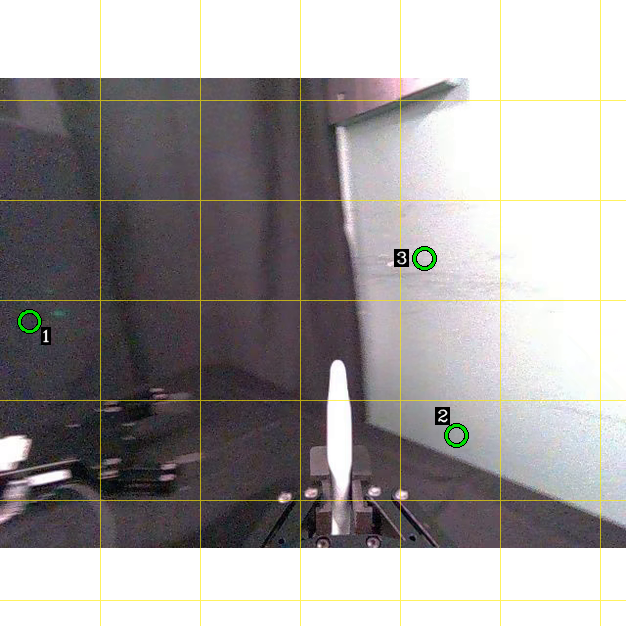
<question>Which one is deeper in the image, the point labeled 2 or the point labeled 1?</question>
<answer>the point labeled 2</answer>
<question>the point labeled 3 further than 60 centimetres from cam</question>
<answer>yes</answer>
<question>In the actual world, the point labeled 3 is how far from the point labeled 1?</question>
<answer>72.9 centimetres</answer>
